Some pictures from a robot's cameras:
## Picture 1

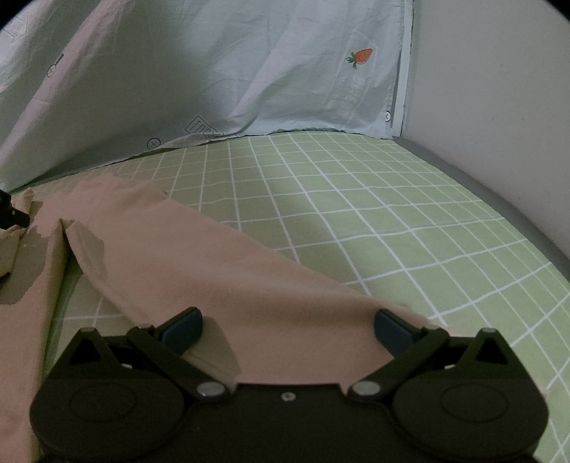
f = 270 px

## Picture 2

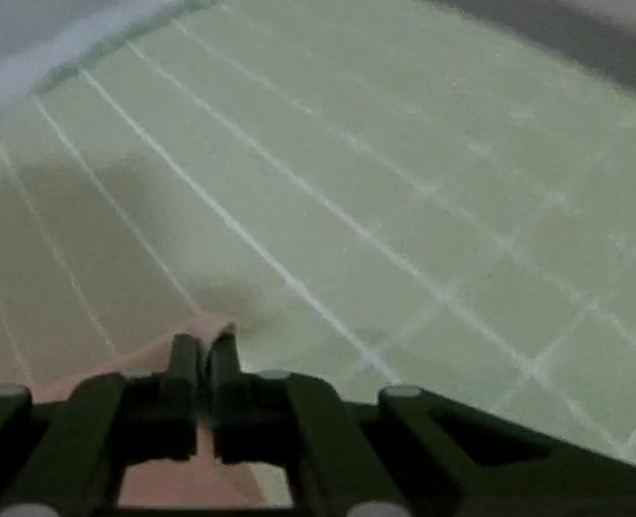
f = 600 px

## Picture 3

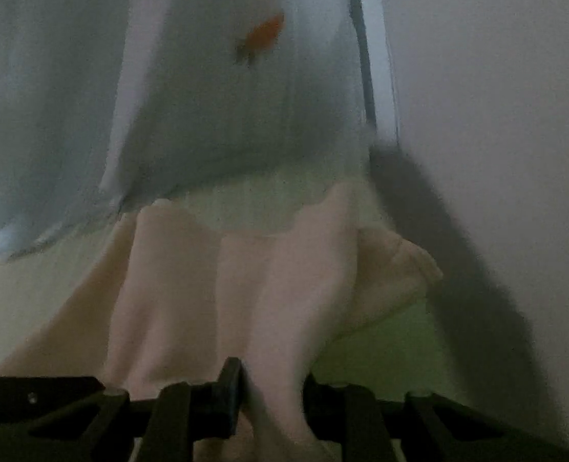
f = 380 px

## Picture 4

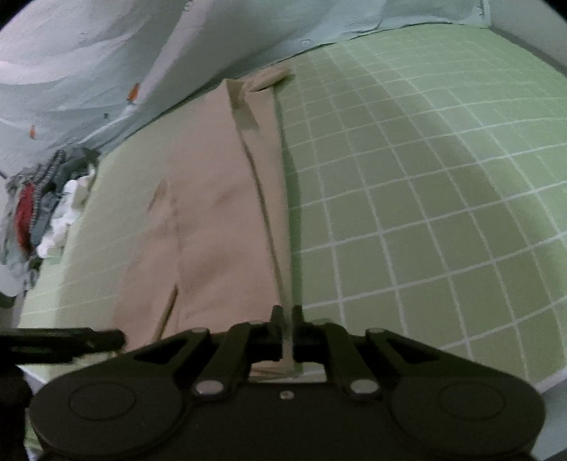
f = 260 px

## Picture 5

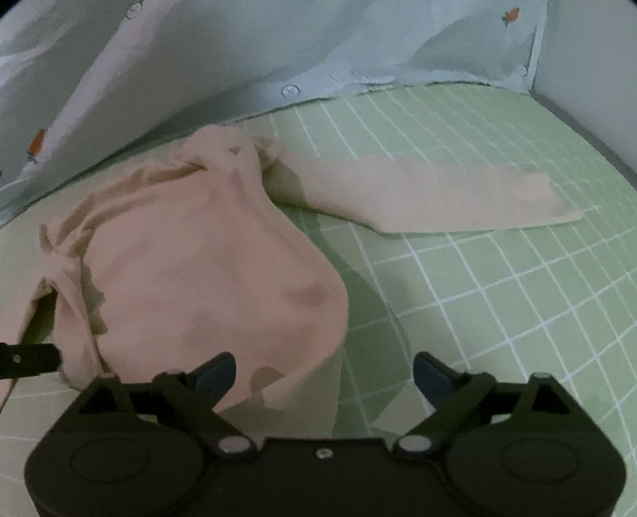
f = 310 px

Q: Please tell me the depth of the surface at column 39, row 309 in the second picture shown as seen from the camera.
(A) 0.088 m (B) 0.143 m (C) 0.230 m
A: (C)
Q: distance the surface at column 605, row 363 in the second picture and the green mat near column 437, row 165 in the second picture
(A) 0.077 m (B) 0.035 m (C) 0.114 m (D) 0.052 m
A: (C)
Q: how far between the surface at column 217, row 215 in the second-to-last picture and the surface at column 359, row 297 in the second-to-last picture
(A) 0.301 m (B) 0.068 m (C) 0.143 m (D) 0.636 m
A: (C)
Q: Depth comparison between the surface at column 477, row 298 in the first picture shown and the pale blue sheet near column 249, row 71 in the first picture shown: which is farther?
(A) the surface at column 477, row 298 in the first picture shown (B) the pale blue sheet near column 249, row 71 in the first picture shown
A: (B)
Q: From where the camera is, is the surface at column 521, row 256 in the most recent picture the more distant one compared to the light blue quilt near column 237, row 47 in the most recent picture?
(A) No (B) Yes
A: (A)
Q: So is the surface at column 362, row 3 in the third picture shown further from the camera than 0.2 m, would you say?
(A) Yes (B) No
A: (A)
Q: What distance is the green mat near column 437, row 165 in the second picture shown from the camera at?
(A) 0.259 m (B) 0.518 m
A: (A)
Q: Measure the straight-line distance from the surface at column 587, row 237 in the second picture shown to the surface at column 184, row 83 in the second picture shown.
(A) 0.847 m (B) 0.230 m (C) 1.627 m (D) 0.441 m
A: (B)
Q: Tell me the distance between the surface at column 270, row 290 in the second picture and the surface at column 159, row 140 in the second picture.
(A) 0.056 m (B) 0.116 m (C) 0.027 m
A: (B)
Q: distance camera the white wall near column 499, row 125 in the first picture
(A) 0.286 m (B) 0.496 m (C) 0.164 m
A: (A)
